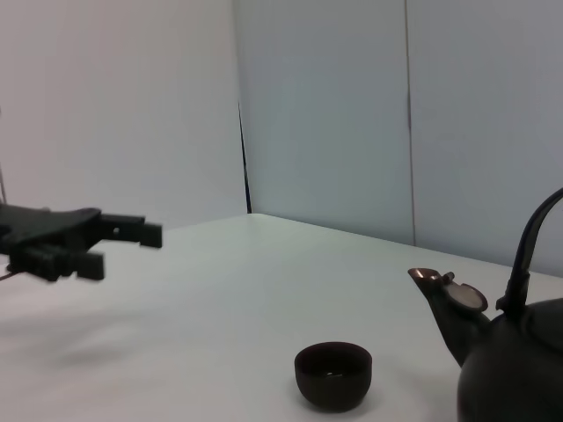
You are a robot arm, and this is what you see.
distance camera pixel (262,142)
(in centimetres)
Roughly 95.0 centimetres
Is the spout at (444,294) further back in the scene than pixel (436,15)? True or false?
False
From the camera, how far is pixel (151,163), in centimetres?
Roughly 88.5 centimetres
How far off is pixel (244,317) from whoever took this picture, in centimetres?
Roughly 50.9 centimetres
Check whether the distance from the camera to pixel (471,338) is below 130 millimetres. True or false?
False
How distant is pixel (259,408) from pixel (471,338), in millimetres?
Roughly 150 millimetres
